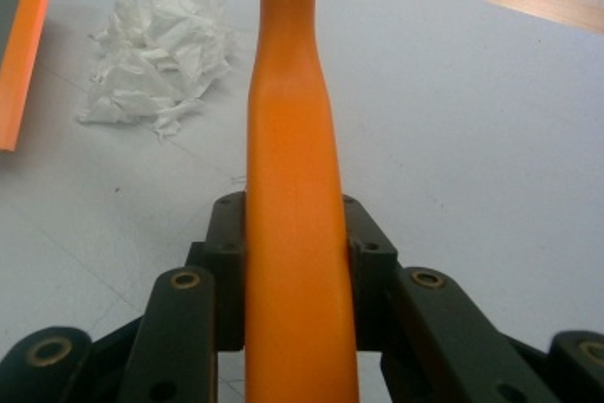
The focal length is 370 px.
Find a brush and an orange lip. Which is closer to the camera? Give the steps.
Brush: pixel (294, 151), depth ≈ 9.6 cm
Orange lip: pixel (14, 76), depth ≈ 21.1 cm
Comparison: 9.6 < 21.1
Closer: brush
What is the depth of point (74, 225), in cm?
20.7
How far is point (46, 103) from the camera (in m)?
0.260
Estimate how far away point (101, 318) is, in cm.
17.9
